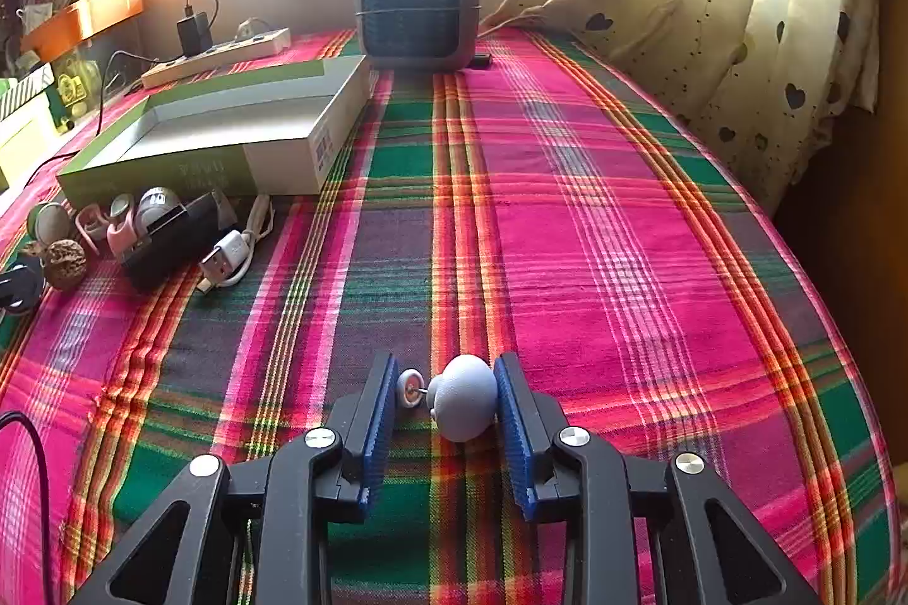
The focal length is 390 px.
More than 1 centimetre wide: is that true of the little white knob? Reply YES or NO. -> YES
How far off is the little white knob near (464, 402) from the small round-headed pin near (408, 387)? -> about 2.5 centimetres
